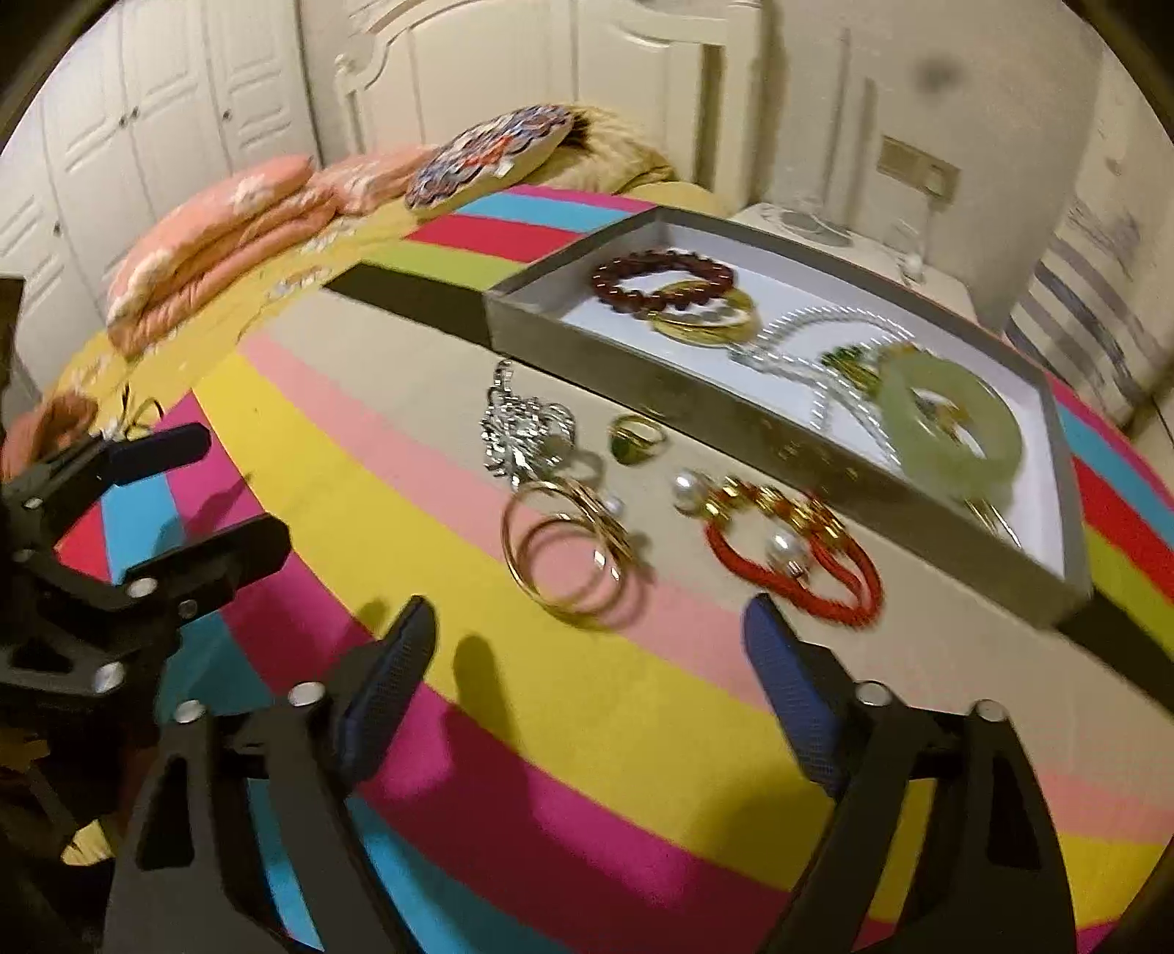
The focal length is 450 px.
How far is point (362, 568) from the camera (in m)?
0.143
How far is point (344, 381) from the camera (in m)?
0.210
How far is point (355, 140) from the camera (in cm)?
122.9
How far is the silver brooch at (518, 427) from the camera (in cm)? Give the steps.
Actual size ≈ 3.4 cm
Opposite edges: (486, 467), (540, 401)
Size in the image = √((540 − 486)² + (467 − 401)²) = 85 px
Distance from the camera = focal length × actual size ÷ size in the image = 450 × 3.4 ÷ 85 = 18.0 cm
